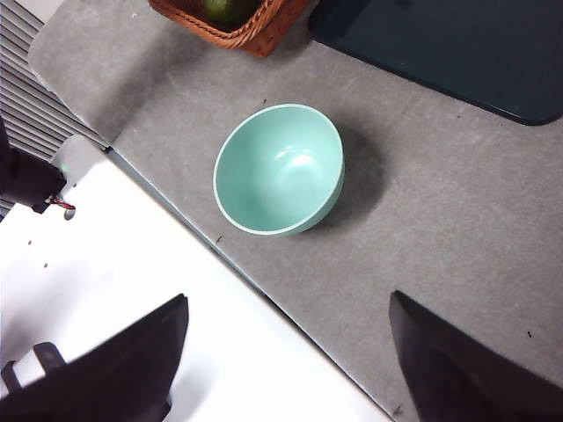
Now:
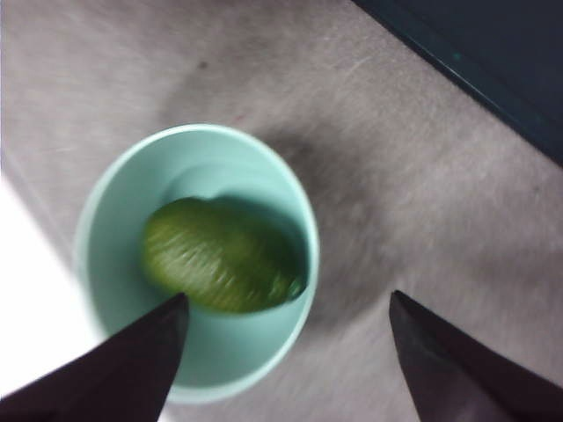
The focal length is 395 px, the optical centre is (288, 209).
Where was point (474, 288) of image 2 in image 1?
[436, 173]
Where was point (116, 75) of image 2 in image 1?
[214, 117]
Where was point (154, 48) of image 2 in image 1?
[236, 99]
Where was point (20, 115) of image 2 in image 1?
[153, 151]
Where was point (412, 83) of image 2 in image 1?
[382, 83]
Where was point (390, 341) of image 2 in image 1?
[393, 215]
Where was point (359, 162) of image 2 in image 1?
[360, 127]
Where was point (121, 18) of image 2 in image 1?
[215, 89]
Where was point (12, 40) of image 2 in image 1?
[146, 113]
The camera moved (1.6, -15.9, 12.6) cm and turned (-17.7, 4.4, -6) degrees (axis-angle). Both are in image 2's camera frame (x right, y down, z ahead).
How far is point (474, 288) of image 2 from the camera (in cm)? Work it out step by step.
In image 1: (436, 173)
Lens distortion: small
Without the rotation = (436, 173) rotated by (17.7, -4.4, 6) degrees = (421, 61)
Shift in y = 61 - 288 = -227 px
Pixels from centre = 61 - 209 = -148 px
Depth = (focal length * move down - pixels from centre * move ahead) / shift = (395 * (-15.9) - (-148) * 12.6) / (-227) = (-6280.5 - (-1864.8)) / (-227) = -4415.7 / (-227) = 19.5 cm
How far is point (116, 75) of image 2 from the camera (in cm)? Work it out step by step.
In image 1: (214, 117)
Lens distortion: small
Without the rotation = (214, 117) rotated by (17.7, -4.4, 6) degrees = (188, -40)
Shift in y = -40 - 75 = -115 px
Pixels from centre = -40 - 209 = -249 px
Depth = (focal length * move down - pixels from centre * move ahead) / shift = (395 * (-15.9) - (-249) * 12.6) / (-115) = (-6280.5 - (-3137.4)) / (-115) = -3143.1 / (-115) = 27.3 cm
